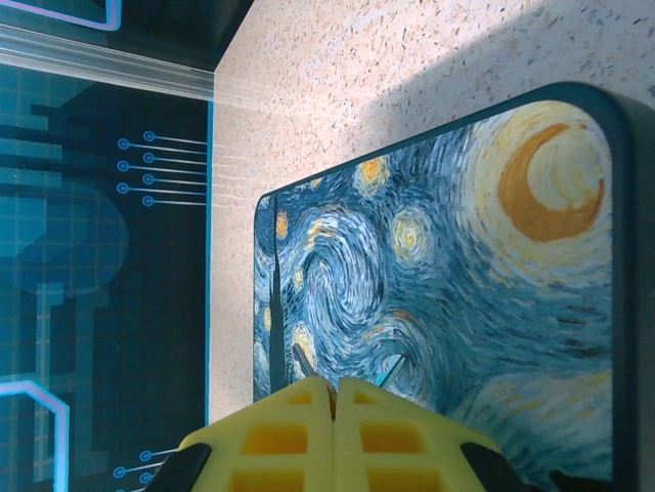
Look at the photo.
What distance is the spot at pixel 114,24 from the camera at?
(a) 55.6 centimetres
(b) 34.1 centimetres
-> a
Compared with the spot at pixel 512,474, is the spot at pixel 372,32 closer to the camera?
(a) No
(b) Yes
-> a
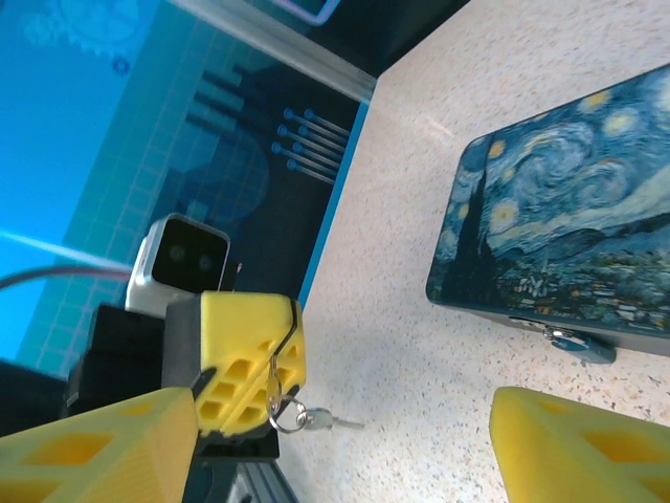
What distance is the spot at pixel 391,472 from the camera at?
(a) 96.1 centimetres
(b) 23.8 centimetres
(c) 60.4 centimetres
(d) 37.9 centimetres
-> d
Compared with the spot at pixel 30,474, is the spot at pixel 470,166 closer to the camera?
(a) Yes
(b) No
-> b
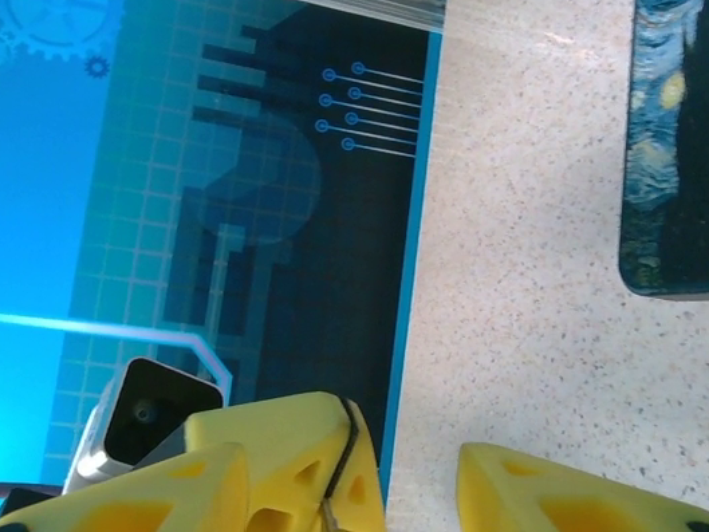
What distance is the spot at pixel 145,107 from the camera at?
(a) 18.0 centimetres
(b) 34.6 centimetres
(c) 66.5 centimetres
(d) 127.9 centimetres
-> c
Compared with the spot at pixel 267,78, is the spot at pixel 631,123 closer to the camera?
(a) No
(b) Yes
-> b
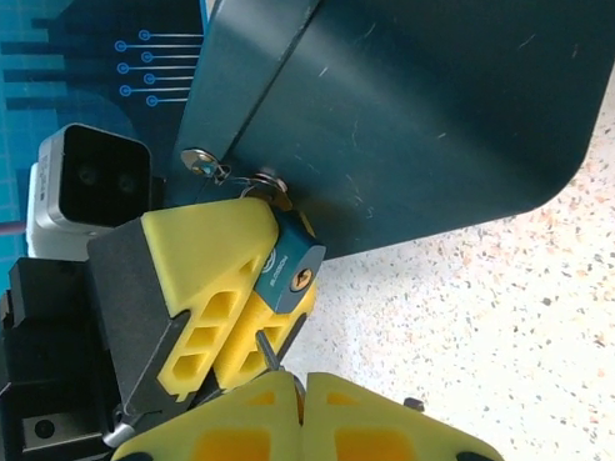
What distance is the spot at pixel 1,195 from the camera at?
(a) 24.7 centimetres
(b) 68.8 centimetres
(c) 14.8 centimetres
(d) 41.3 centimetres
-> b
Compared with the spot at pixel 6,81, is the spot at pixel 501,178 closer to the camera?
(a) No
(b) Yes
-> b
